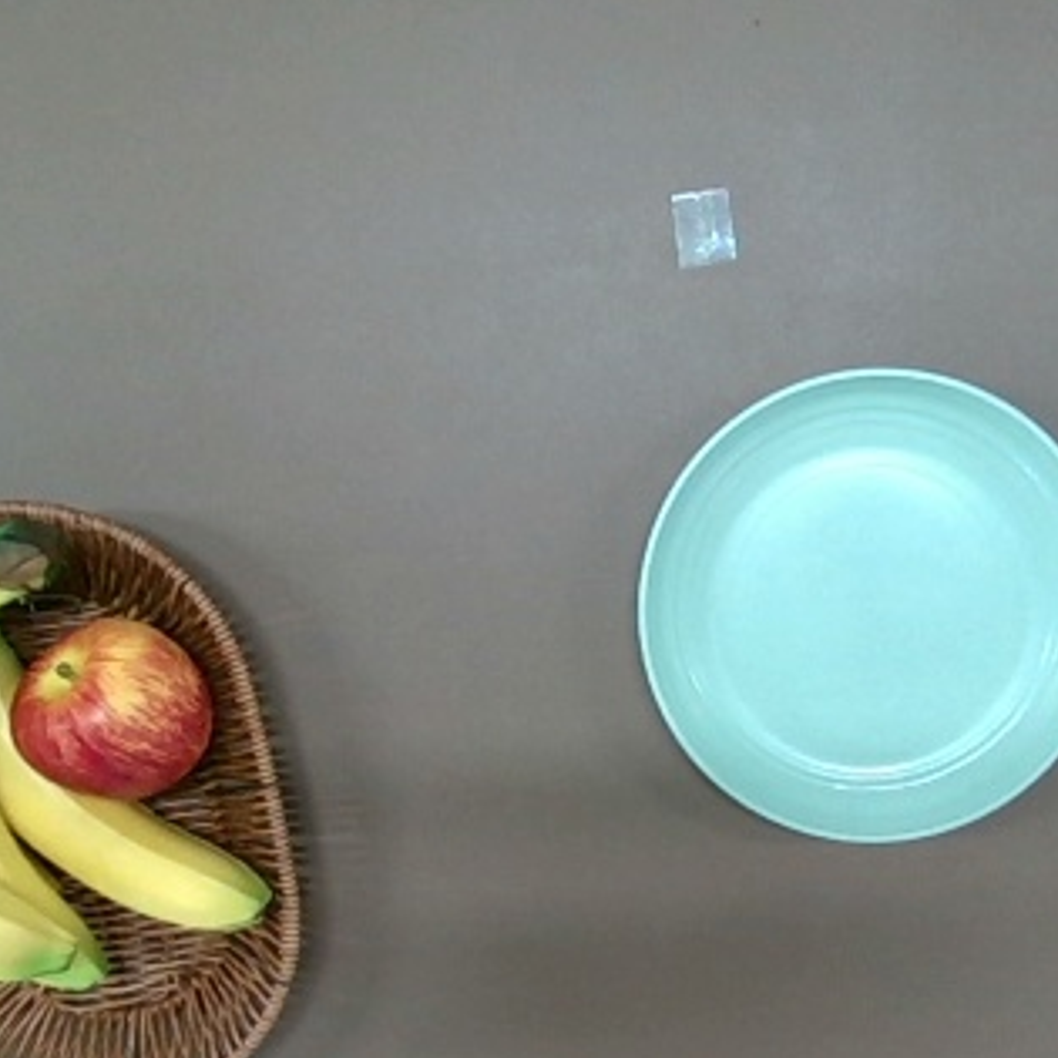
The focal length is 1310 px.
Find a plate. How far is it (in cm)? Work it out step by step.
Location: (881, 565)
Opposite edges: (878, 371), (878, 841)
Apparent size = 841 - 371 = 470 px
Actual size ≈ 19.6 cm
Distance from the camera = focal length · actual size / apparent size = 1310 · 19.6 / 470 = 54.6 cm
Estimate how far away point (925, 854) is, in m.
0.579
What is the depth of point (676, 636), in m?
0.553
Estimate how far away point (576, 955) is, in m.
0.596
